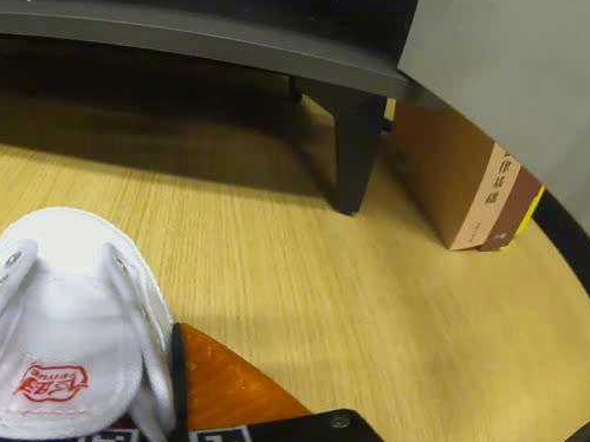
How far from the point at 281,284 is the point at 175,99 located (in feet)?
0.949

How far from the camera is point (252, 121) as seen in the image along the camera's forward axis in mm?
421

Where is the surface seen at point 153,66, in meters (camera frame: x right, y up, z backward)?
(-0.190, 0.245, -0.458)

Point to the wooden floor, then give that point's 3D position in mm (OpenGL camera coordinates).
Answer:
(349, 310), at (40, -68, -251)

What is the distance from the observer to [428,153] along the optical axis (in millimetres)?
367

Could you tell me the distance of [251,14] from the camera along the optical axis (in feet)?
0.927

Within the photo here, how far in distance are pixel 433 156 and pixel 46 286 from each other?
1.139 ft

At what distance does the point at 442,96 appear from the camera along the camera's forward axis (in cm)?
20.3

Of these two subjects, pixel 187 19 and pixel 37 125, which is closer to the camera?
pixel 187 19

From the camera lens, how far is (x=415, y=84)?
0.764 feet

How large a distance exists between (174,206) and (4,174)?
0.137m

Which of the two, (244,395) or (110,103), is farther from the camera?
(110,103)

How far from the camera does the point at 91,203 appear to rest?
23.7cm

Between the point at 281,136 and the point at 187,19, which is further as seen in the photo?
the point at 281,136

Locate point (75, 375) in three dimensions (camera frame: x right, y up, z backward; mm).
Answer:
(-63, -61, -98)

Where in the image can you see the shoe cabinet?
(125, 19)

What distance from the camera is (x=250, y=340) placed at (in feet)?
0.680

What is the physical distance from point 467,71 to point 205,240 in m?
0.206

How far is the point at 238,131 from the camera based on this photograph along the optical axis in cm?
39.1
